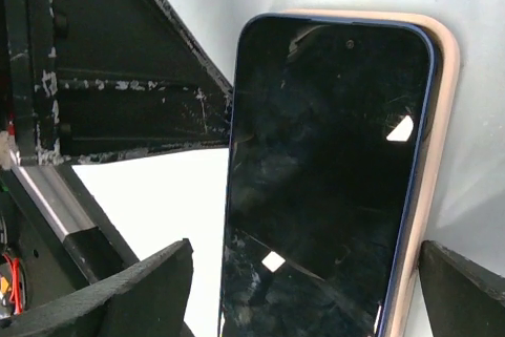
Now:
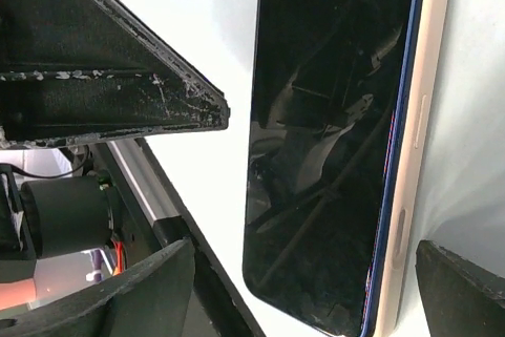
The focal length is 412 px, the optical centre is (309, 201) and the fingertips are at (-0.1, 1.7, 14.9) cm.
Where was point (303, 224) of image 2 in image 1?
[297, 293]
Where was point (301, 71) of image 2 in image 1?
[295, 130]
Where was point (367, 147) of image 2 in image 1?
[377, 220]
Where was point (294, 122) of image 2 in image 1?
[286, 179]
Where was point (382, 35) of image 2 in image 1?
[394, 112]
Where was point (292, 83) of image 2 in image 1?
[283, 140]
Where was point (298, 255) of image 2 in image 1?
[289, 323]
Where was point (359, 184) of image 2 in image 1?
[367, 254]
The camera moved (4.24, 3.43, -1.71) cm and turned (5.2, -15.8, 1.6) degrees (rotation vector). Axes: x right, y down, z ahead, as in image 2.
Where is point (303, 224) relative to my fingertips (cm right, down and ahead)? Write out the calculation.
In image 1: (297, 293)
Lens distortion: small
Corrected for the turn = (297, 293) rotated by (-5.2, 15.8, -1.6) degrees = (417, 336)
Shift in x = 417 - 303 = 114 px
Pixels from centre = 417 - 309 = 108 px
Depth = (focal length * move right - pixels from centre * move ahead) / shift = (412 * 4.24 - 108 * (-1.71)) / 114 = (1746.88 - (-184.68)) / 114 = 1931.56 / 114 = 16.9 cm
Right of the camera = (x - centre x) * depth / focal length = (303 - 309) * 16.9 / 412 = -0.2 cm
Down from the camera = (y - centre y) * depth / focal length = (224 - 201) * 16.9 / 412 = 0.9 cm
Offset = (right, down, depth) - fingertips = (-0.2, 0.9, 16.9) - (-0.1, 1.7, 14.9) = (-0.1, -0.8, 2.0) cm
If I closed now, would that point be between the fingertips? no
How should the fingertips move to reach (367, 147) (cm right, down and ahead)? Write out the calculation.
In image 1: (377, 220)
Lens distortion: small
Corrected for the turn = (377, 220) rotated by (-5.2, 15.8, -1.6) degrees = (505, 258)
Shift in x = 505 - 367 = 138 px
Pixels from centre = 505 - 309 = 196 px
Depth = (focal length * move right - pixels from centre * move ahead) / shift = (412 * 4.24 - 196 * (-1.71)) / 138 = (1746.88 - (-335.16)) / 138 = 2082.04 / 138 = 15.1 cm
Right of the camera = (x - centre x) * depth / focal length = (367 - 309) * 15.1 / 412 = 2.1 cm
Down from the camera = (y - centre y) * depth / focal length = (147 - 201) * 15.1 / 412 = -2.0 cm
Offset = (right, down, depth) - fingertips = (2.1, -2.0, 15.1) - (-0.1, 1.7, 14.9) = (2.2, -3.7, 0.2) cm
If I closed now, would that point be between the fingertips? no
